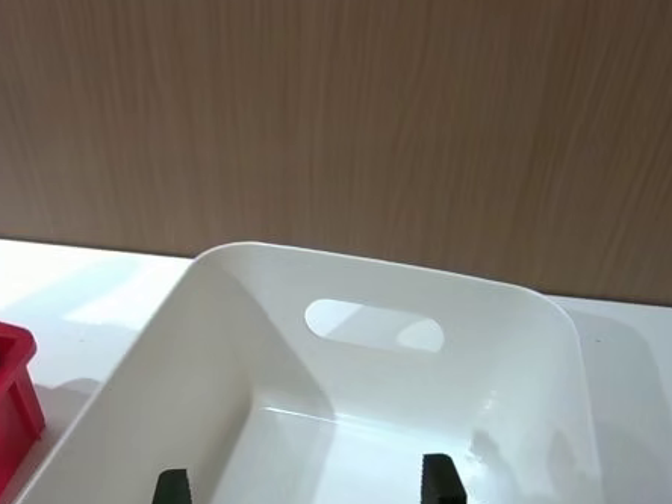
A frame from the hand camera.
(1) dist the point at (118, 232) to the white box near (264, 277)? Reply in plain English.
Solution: Around 23.0 cm.
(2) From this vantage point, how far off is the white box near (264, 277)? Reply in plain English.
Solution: Depth: 33.2 cm.
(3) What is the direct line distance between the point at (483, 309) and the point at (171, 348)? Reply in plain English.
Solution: Roughly 16.1 cm.
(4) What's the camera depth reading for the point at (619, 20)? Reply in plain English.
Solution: I'd estimate 37.7 cm.
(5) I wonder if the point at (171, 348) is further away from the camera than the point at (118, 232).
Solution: Nope
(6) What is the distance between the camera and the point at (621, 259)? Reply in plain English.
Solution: Roughly 47.0 cm.
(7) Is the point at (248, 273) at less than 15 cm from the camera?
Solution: Nope
